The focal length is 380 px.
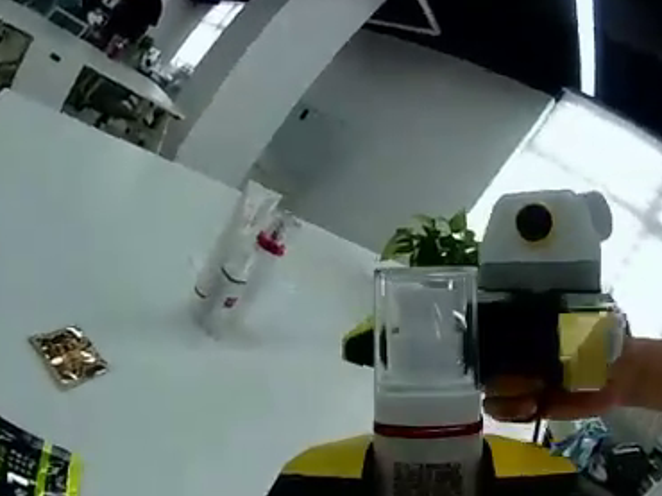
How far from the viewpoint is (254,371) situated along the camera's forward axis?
0.437 meters

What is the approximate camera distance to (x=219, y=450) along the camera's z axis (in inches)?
11.41

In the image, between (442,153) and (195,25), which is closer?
(442,153)

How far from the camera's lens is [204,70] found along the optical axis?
107.51 inches

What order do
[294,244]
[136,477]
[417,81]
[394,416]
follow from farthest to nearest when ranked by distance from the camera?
[417,81], [294,244], [136,477], [394,416]

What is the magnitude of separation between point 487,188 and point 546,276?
2715mm

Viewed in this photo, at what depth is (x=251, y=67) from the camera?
255.5 cm

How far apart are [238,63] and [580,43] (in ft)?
7.530

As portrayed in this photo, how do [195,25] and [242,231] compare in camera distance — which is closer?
[242,231]

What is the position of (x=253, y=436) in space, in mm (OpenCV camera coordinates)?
(-84, 177, 331)

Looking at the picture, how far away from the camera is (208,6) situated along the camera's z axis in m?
5.127

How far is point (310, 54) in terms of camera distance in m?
2.759

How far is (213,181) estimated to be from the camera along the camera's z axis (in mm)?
1183

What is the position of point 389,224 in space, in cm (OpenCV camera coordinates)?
(46.2, -18.6, 300.0)

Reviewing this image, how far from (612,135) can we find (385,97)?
2.030m

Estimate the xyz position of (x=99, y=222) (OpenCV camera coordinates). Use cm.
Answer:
(-35.5, -4.0, 49.2)

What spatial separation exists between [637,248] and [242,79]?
3.106m

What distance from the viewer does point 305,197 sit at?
3475mm

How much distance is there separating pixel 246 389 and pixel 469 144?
285.6 centimetres

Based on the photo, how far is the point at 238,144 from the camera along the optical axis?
2.887 meters

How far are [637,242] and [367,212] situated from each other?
213.3cm

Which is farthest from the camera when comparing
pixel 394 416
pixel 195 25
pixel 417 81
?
pixel 195 25

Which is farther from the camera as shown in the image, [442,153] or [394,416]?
[442,153]
